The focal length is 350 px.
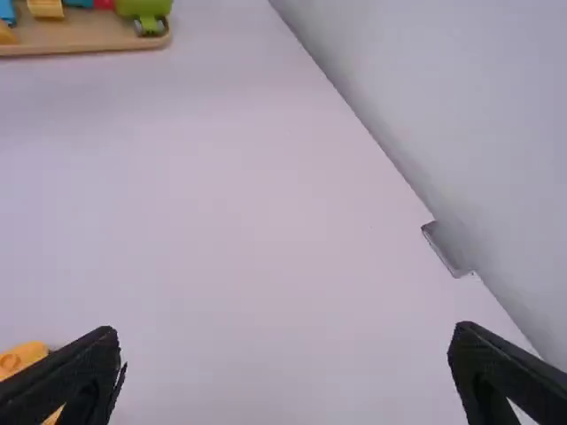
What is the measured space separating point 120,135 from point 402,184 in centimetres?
31.5

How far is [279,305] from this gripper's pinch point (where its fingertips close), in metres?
0.199

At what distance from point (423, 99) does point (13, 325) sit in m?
0.433

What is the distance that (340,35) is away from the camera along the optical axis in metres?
0.482

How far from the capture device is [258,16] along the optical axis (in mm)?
531

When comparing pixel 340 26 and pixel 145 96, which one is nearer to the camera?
pixel 145 96

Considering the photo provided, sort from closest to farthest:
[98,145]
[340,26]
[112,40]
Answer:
1. [98,145]
2. [112,40]
3. [340,26]

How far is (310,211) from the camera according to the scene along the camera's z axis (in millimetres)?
353

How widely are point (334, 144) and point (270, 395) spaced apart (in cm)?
28.2

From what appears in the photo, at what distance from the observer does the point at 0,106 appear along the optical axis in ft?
1.054

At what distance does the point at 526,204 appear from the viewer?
0.328m

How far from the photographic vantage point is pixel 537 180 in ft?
1.037

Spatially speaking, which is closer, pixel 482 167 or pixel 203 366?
pixel 203 366

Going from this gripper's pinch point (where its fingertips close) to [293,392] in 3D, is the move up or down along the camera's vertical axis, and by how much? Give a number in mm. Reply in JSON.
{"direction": "down", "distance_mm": 96}

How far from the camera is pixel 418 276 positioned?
0.345 metres

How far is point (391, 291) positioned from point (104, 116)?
33.0 centimetres

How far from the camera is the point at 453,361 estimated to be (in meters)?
0.094

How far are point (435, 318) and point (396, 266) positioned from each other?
0.192ft

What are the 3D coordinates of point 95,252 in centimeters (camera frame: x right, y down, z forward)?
(-15.0, 2.9, 27.3)

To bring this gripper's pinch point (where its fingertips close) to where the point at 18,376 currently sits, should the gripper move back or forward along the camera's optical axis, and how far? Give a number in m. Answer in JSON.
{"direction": "back", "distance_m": 0.029}

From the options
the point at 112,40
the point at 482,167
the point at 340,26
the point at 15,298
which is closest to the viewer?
the point at 15,298

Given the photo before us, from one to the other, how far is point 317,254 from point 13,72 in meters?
0.355

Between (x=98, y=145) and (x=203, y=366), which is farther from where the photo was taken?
(x=98, y=145)

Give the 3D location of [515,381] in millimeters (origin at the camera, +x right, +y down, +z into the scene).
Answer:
(46, 33, 69)

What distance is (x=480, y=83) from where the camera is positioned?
0.338 m

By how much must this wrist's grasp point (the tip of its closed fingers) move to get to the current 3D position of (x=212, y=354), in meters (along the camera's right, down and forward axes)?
(-0.054, 0.067, 0.161)

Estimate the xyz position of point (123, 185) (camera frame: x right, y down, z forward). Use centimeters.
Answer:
(-14.5, -2.8, 31.1)
